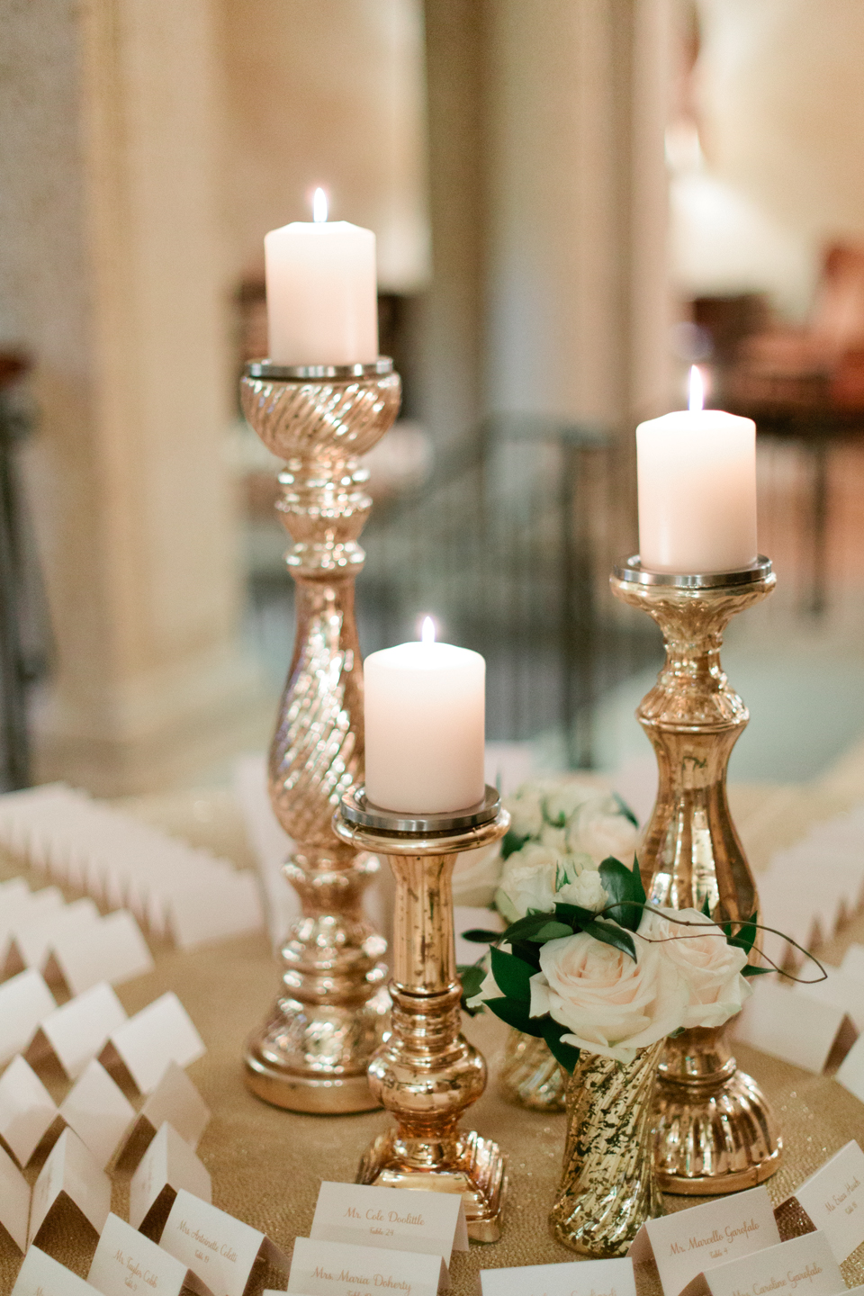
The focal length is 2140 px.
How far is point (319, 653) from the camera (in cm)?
153.9
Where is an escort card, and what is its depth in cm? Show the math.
Pixel: (391, 1219)
Endpoints: (315, 1210), (466, 1228)
Size in the image = √((466 − 315)² + (1228 − 1210)²) = 152 px
Actual size ≈ 9.1 cm
Depth = focal length × actual size / size in the image = 2140 × 9.1 / 152 = 128.1 cm
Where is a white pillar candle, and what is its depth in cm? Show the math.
Pixel: (696, 490)
Endpoints: (693, 573), (696, 371)
Size in the image = √((696 − 693)² + (573 − 371)²) = 202 px
Actual size ≈ 12.6 cm
Depth = focal length × actual size / size in the image = 2140 × 12.6 / 202 = 133.5 cm
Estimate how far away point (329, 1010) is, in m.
1.528
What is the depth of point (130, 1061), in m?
1.513
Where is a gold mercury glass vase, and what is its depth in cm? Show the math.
Pixel: (609, 1154)
Endpoints: (596, 1257), (619, 1063)
Size in the image = √((619 − 596)² + (1257 − 1063)²) = 195 px
Actual size ≈ 11.9 cm
Depth = focal length × actual size / size in the image = 2140 × 11.9 / 195 = 130.6 cm
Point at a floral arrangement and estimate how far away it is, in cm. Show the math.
Pixel: (607, 962)
Endpoints: (466, 936), (772, 969)
Size in the image = √((772 − 466)² + (969 − 936)²) = 308 px
Actual size ≈ 18.2 cm
Depth = focal length × actual size / size in the image = 2140 × 18.2 / 308 = 126.5 cm
